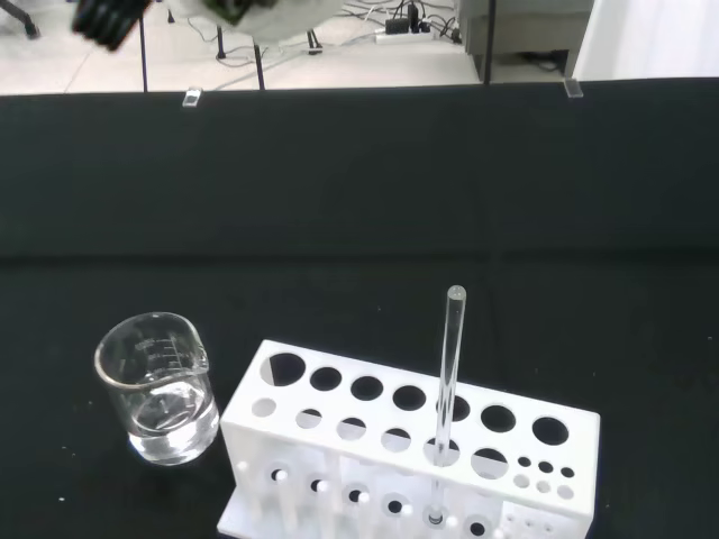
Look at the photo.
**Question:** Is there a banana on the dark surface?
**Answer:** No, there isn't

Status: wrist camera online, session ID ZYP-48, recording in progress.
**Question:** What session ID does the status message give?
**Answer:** ZYP-48

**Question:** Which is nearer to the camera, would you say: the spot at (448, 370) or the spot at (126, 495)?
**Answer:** the spot at (448, 370)

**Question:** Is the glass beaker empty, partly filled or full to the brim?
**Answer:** Partly filled

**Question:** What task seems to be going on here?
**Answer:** A robot or gripper seems to be handling lab glassware on a dark surface.

